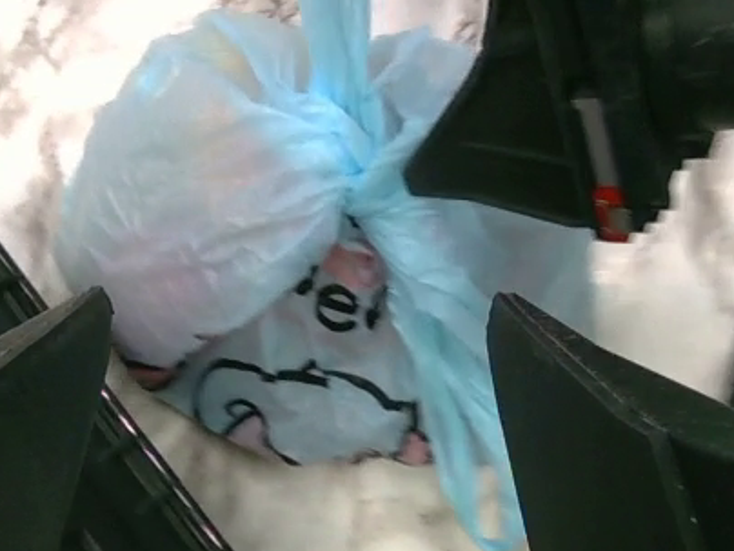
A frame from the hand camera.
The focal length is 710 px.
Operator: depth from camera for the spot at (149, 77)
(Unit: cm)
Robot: About 29.7 centimeters from the camera.
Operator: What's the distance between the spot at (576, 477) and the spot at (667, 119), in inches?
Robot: It comes to 4.7 inches.
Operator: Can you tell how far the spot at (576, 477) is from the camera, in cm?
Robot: Its depth is about 10.3 centimeters.
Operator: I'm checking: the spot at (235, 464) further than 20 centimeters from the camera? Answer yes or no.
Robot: Yes.
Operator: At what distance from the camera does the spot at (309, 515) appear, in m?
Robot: I'd estimate 0.383 meters.
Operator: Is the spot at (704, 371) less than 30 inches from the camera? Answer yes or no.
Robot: Yes.
